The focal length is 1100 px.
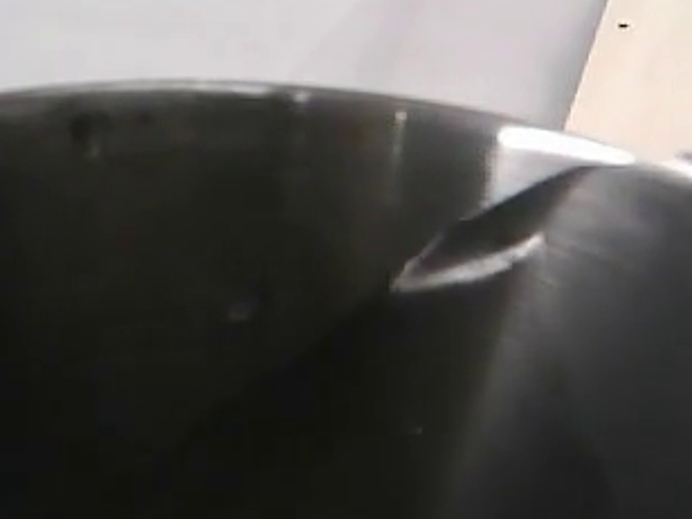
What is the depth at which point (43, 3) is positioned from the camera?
43.4cm

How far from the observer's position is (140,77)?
45.7cm

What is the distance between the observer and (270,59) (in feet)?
1.635

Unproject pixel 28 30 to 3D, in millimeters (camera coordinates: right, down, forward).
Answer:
(-125, -90, 428)

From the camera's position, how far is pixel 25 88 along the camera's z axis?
1.391 feet

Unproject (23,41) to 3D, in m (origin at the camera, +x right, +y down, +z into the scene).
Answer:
(-0.126, -0.086, 0.426)

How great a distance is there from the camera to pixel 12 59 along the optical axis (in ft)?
1.386

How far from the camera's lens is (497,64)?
58.8 cm

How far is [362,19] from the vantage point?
0.536 metres

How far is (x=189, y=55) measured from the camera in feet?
1.549

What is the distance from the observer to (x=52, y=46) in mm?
434
